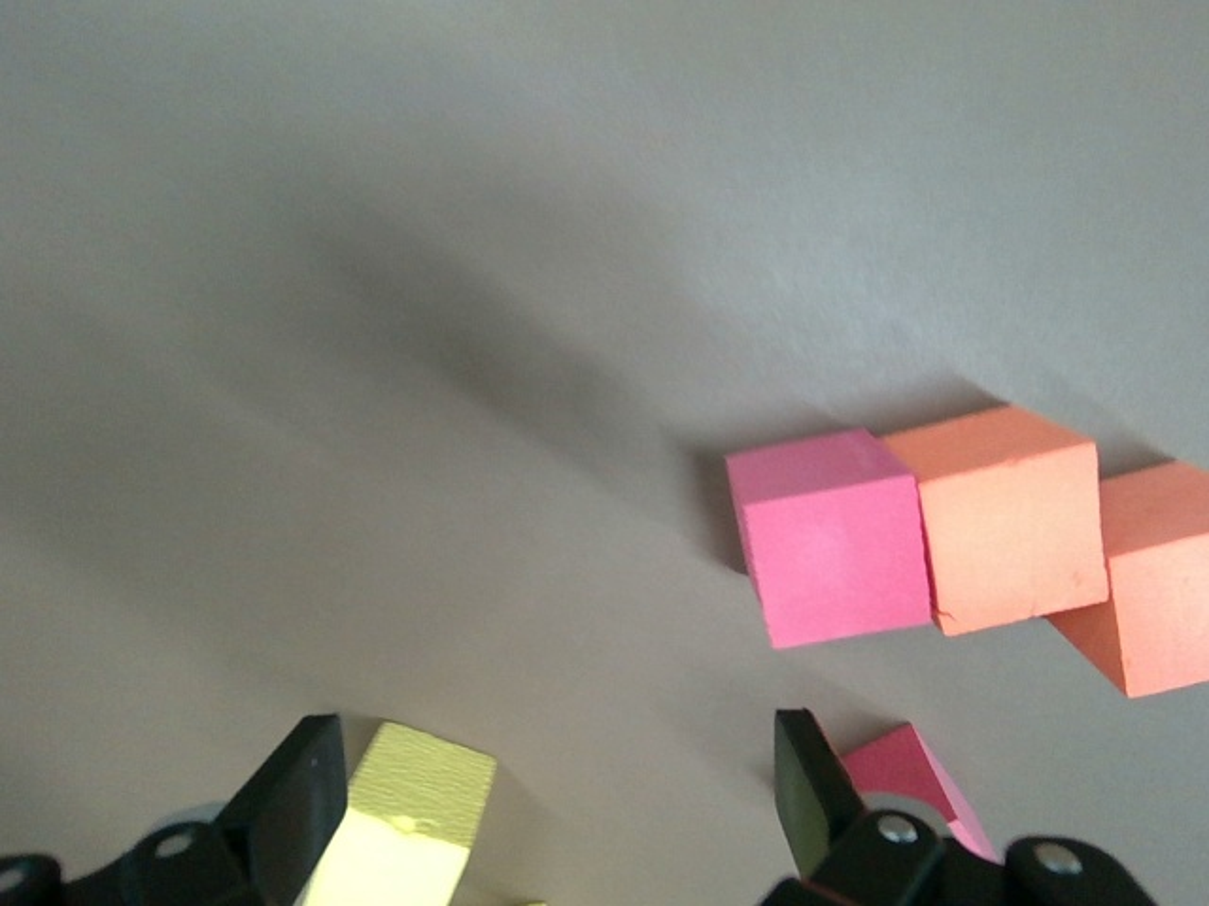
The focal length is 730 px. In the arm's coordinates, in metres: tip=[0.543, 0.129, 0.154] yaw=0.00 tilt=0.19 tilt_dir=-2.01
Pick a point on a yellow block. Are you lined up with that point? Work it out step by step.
Yellow block: pixel (401, 831)
Going straight down, the gripper lands at: (610, 489)
Offset right in the image ≈ -0.087 m
Offset up in the image ≈ -0.136 m
Image right, in the arm's axes = (cos(yaw), sin(yaw)) = (cos(0.00), sin(0.00)) = (1.000, 0.000)
Image up, in the arm's axes = (-sin(yaw), cos(yaw)) = (0.000, 1.000)
Move = offset right × image right + offset up × image up = -0.087 × (1.000, 0.000) + (-0.136) × (0.000, 1.000) = (-0.087, -0.136) m
New position = tip + move = (0.543, 0.129) + (-0.087, -0.136) = (0.456, -0.007) m
Length of the move = √((-0.087)² + (-0.136)²) = 0.161 m
Lined up (within 0.02 m)? 0.161 ≥ 0.02, so no
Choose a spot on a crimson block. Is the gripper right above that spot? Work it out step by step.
Crimson block: pixel (832, 538)
Going straight down, the gripper lands at: (610, 489)
Offset right in the image ≈ 0.082 m
Offset up in the image ≈ 0.003 m
Image right, in the arm's axes = (cos(yaw), sin(yaw)) = (cos(0.00), sin(0.00)) = (1.000, 0.000)
Image up, in the arm's axes = (-sin(yaw), cos(yaw)) = (0.000, 1.000)
Move = offset right × image right + offset up × image up = 0.082 × (1.000, 0.000) + 0.003 × (0.000, 1.000) = (0.082, 0.003) m
New position = tip + move = (0.543, 0.129) + (0.082, 0.003) = (0.625, 0.132) m
Length of the move = √(0.082² + 0.003²) = 0.082 m
Lined up (within 0.02 m)? 0.082 ≥ 0.02, so no
